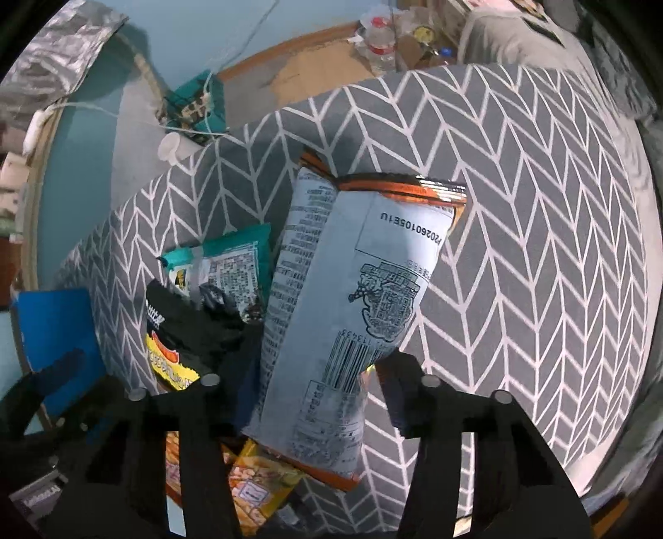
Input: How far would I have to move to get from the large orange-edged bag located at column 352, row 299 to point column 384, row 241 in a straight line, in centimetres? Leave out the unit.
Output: 2.2
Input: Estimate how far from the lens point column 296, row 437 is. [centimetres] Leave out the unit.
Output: 8.7
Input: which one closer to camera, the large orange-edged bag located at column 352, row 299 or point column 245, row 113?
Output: large orange-edged bag located at column 352, row 299
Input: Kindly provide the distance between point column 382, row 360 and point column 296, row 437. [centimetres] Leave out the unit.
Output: 4.7
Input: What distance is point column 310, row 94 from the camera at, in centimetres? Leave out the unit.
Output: 86.9
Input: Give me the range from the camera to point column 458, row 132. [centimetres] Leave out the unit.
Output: 13.4
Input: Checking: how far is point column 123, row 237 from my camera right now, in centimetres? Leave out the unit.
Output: 20.3
